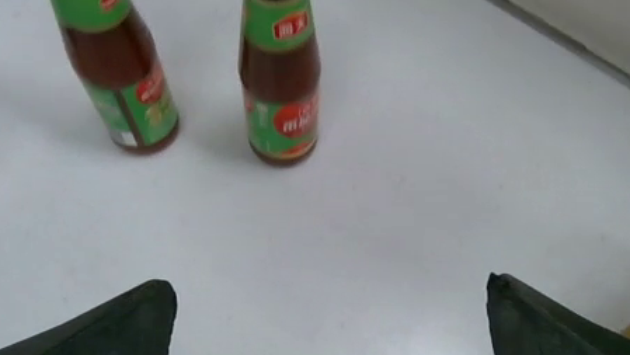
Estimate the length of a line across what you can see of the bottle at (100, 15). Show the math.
True size ≈ 4.3 cm
Edge pixels: (62, 34), (130, 2)
Size in the image = √((130 - 62)² + (34 - 2)²) = 75 px
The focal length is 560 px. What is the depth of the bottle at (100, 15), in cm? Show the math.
Depth = focal length · true size / size in the image = 560 · 4.3 / 75 = 32.1 cm
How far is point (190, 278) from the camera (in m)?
0.380
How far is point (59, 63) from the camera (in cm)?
44.6
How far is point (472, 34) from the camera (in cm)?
49.9
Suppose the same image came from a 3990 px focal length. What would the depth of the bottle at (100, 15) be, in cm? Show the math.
Depth = focal length · true size / size in the image = 3990 · 4.3 / 75 = 228.8 cm
